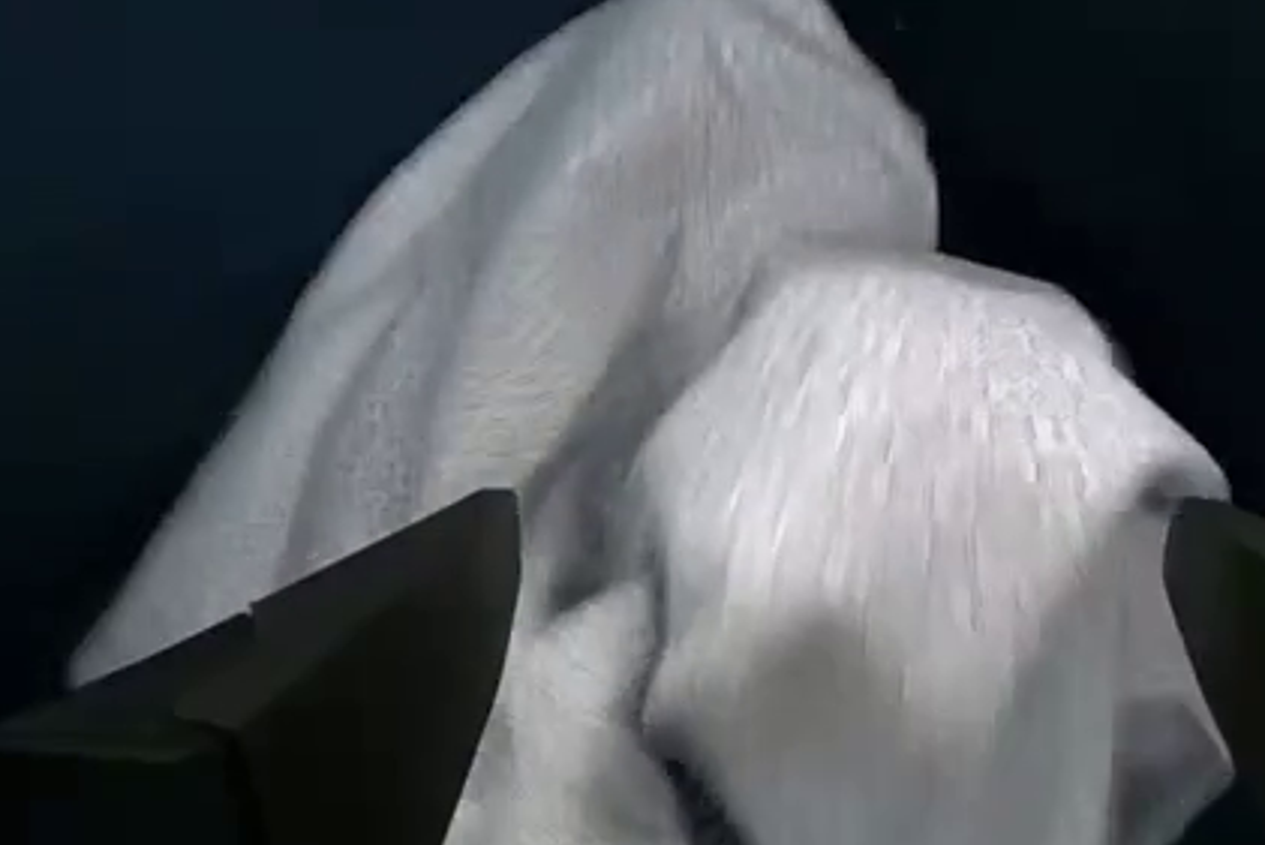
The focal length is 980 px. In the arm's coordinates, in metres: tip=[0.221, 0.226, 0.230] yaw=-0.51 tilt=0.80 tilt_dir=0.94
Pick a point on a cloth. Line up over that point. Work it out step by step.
Cloth: pixel (848, 696)
Going straight down, the gripper lands at: (772, 661)
Offset right in the image: about 0.013 m
Offset up in the image: about -0.005 m
Image right, in the arm's axes = (cos(yaw), sin(yaw)) = (cos(-0.51), sin(-0.51)) = (0.873, -0.488)
Image up, in the arm's axes = (-sin(yaw), cos(yaw)) = (0.488, 0.873)
Move = offset right * image right + offset up * image up = 0.013 * (0.873, -0.488) + (-0.005) * (0.488, 0.873) = (0.009, -0.011) m
Goal = tip + move = (0.221, 0.226) + (0.009, -0.011) = (0.230, 0.215) m
Distance to move = sqrt(0.009^2 + (-0.011)^2) = 0.014 m
Already lined up (within 0.02 m)? 0.014 < 0.02, so yes
